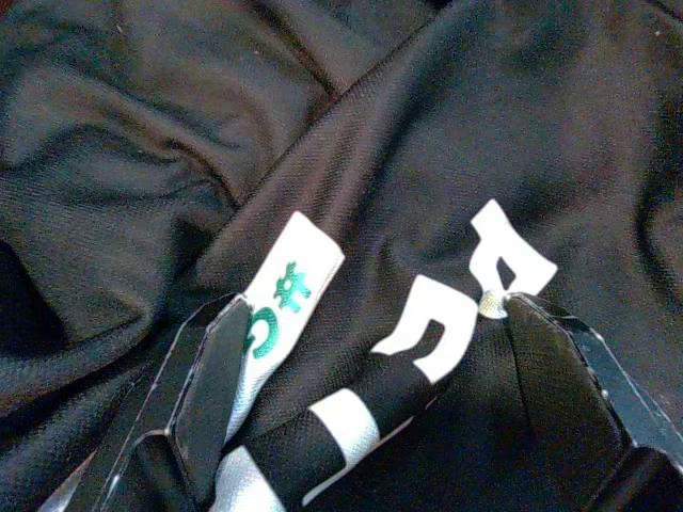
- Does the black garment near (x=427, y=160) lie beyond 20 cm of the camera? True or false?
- False.
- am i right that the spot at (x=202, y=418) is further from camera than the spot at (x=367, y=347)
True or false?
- False.
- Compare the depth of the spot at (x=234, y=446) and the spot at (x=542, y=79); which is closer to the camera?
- The spot at (x=234, y=446).
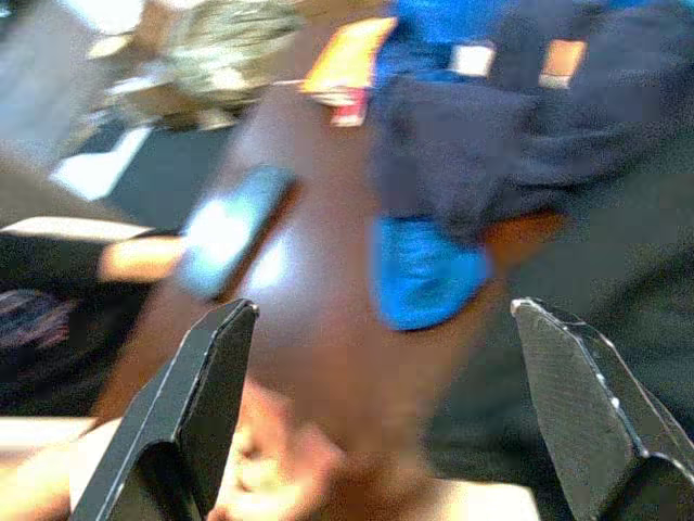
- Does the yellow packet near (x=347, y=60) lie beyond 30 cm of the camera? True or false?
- True.
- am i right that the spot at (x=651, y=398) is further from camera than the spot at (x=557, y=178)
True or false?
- False.
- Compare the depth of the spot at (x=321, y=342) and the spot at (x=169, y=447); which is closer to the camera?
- The spot at (x=169, y=447).
